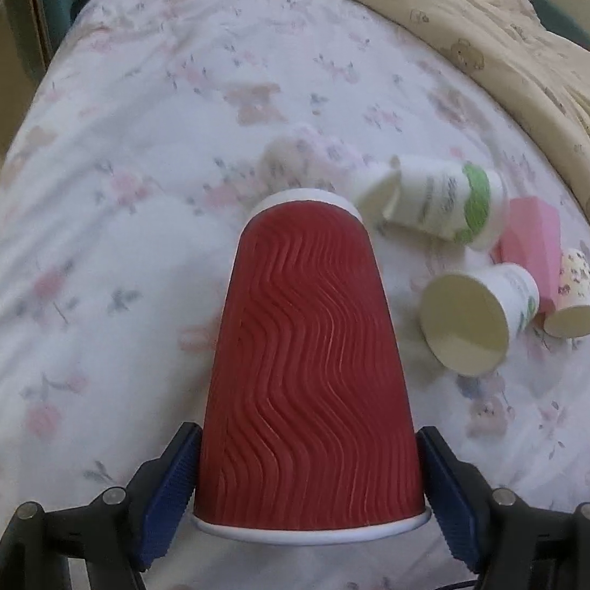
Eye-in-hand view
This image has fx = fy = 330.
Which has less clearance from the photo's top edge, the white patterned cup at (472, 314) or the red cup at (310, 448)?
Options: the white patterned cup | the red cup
the white patterned cup
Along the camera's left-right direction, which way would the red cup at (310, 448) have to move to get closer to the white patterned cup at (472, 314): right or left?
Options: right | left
right
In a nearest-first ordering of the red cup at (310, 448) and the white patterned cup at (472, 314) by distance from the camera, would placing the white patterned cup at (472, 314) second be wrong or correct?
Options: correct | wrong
correct
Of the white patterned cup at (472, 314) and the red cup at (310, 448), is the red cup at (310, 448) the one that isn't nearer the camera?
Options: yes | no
no
